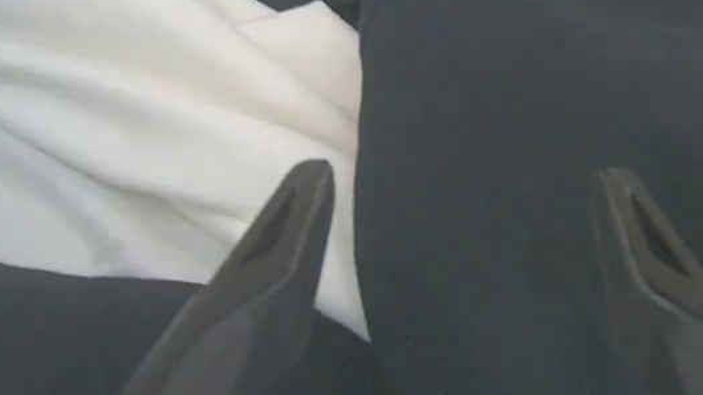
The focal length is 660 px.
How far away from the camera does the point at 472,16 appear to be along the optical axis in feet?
0.551

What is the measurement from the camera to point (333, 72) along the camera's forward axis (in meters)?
0.196

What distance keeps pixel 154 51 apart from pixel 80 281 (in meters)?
0.068

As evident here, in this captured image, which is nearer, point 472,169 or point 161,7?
point 472,169

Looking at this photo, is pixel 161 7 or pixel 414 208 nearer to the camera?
pixel 414 208

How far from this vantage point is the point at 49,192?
202 mm

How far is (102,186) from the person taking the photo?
0.199 metres

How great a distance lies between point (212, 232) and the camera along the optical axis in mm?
186

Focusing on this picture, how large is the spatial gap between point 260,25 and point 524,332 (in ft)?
0.396

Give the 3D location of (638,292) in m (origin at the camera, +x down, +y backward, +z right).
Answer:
(0.012, -0.082, 0.037)

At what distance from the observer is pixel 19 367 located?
0.610 ft

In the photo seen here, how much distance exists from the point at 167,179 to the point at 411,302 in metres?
0.077

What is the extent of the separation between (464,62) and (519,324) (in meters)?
0.066

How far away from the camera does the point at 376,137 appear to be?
163mm

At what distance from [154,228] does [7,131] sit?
0.053m

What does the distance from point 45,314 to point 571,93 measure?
0.151 meters

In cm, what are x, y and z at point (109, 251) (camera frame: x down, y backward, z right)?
(1.5, -19.8, -6.8)

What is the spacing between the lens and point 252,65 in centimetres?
18.7

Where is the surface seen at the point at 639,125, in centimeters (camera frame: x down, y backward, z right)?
(-1.6, -14.3, 6.6)

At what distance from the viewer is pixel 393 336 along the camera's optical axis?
0.153 meters
